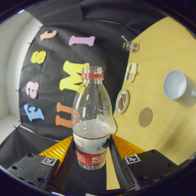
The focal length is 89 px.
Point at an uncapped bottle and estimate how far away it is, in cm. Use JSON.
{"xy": [91, 119], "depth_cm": 10.4}
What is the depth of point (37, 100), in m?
1.05
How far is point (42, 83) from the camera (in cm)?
97.8
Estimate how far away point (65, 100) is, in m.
0.96
